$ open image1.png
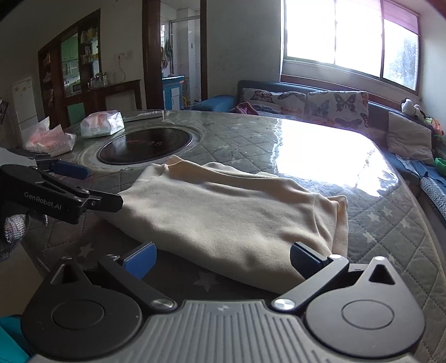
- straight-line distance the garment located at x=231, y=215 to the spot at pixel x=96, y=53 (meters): 3.94
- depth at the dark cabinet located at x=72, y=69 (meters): 3.31
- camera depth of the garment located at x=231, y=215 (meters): 0.21
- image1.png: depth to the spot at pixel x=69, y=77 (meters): 3.30
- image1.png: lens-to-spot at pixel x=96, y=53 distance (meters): 2.42
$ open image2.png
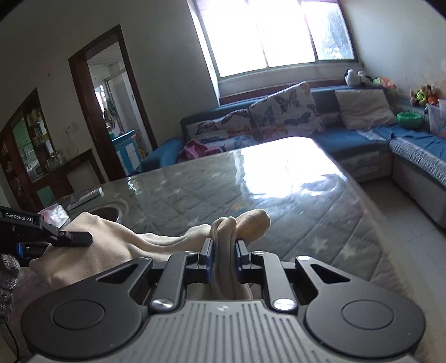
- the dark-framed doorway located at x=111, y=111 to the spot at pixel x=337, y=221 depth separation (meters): 3.26
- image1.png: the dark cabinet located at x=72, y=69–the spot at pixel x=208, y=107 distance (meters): 4.69
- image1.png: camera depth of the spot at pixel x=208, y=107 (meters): 1.39
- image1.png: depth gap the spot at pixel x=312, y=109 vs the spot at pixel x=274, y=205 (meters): 1.40
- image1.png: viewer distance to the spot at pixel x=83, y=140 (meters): 0.52
